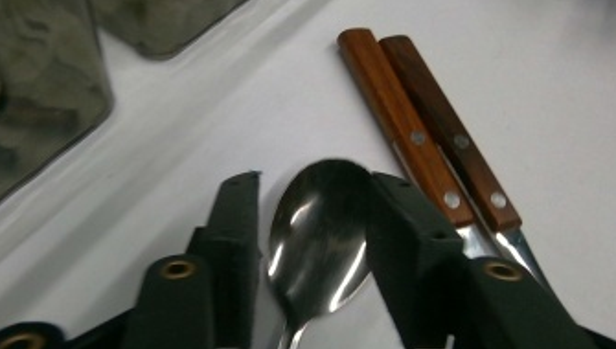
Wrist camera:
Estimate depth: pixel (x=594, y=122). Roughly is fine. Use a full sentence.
The distance from the camera to pixel (x=594, y=122) is 203 millimeters.

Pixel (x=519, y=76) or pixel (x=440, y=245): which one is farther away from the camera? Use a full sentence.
Comparing pixel (x=519, y=76) with pixel (x=440, y=245), the object at greater depth is pixel (x=519, y=76).

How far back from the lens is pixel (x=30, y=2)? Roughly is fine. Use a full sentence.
The range from the camera to pixel (x=30, y=2) is 90 millimeters.

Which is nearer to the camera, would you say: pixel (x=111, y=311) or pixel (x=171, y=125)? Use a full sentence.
Of pixel (x=111, y=311) and pixel (x=171, y=125), the camera is closer to pixel (x=111, y=311).

